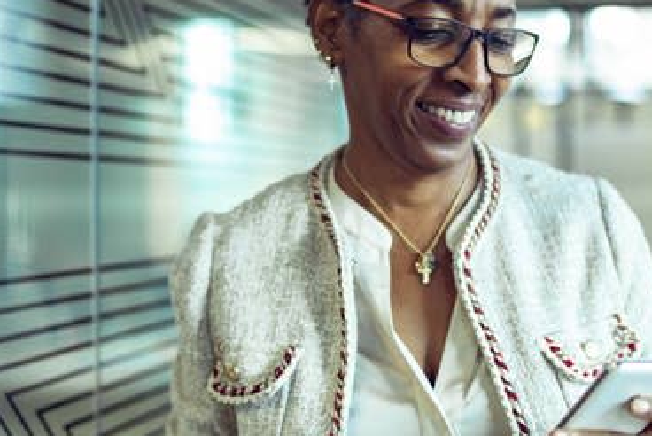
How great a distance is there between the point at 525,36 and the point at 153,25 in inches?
43.2

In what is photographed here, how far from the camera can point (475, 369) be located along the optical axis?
1283 millimetres

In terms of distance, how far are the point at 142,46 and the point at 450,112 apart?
40.7 inches

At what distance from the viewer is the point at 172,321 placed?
244cm

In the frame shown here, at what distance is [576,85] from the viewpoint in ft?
36.7

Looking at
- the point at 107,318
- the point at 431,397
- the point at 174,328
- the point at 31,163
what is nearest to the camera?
the point at 431,397

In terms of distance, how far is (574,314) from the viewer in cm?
130

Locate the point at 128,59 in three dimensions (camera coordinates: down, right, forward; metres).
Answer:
(-0.26, -0.33, 2.11)

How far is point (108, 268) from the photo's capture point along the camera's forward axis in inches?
82.6

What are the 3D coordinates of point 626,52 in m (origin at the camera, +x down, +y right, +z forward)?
(-1.58, 2.85, 11.74)

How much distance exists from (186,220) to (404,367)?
4.05 ft

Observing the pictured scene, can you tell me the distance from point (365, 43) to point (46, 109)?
0.59 metres

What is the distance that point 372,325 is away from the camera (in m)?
1.32

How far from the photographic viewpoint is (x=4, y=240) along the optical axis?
63.7 inches

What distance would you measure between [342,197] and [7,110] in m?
0.47

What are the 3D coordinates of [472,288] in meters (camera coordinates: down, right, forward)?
(0.07, 0.15, 1.30)

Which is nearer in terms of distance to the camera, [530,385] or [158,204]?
[530,385]

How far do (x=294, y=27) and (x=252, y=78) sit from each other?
20.4 inches

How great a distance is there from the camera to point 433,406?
4.10ft

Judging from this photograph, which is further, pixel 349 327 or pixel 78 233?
pixel 78 233

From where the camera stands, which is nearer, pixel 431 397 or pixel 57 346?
pixel 431 397

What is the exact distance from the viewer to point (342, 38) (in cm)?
138

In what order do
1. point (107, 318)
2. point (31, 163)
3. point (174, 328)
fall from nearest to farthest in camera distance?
point (31, 163), point (107, 318), point (174, 328)
